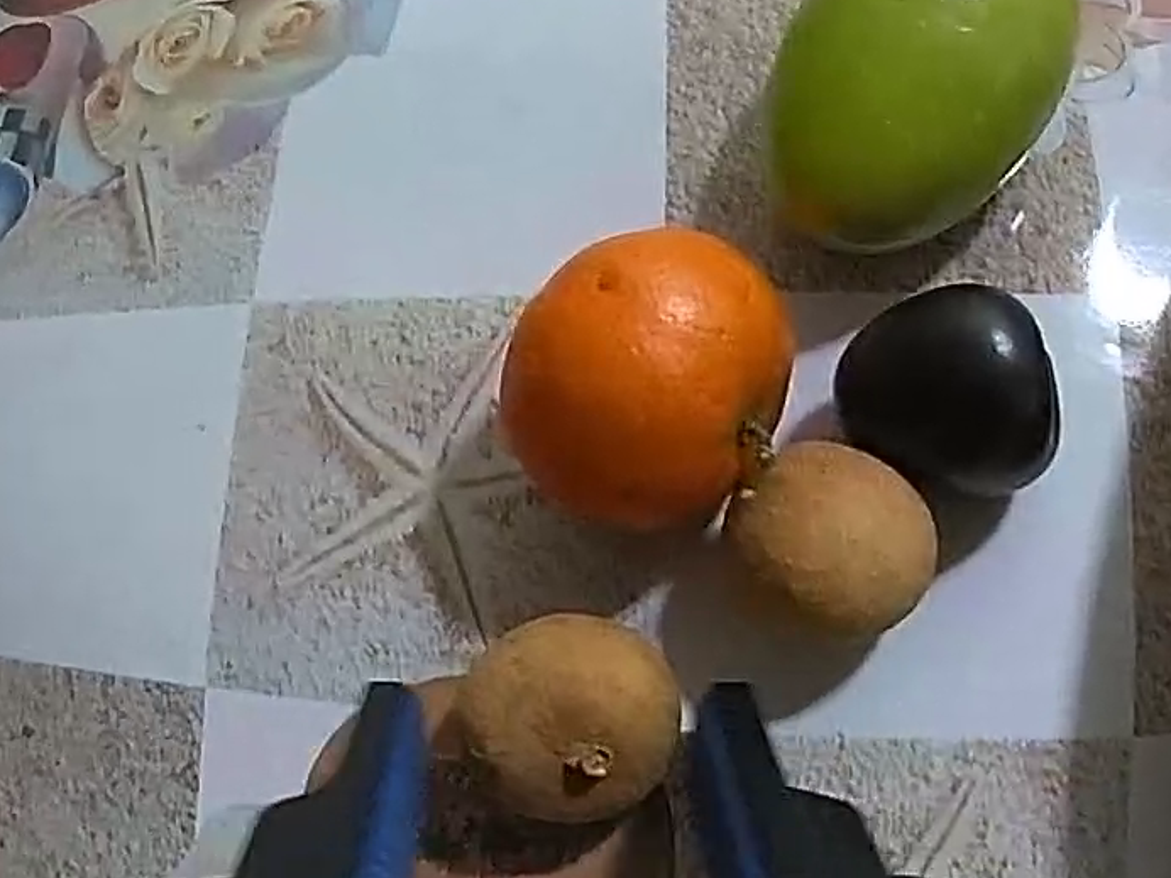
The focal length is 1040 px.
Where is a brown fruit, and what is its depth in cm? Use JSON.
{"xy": [828, 525], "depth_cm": 11.3}
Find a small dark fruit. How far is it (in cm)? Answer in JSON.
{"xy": [941, 388], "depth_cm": 11.3}
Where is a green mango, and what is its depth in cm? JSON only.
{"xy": [923, 66], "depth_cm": 11.4}
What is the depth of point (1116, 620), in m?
0.123
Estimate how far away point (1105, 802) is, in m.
0.117
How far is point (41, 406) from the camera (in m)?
0.172
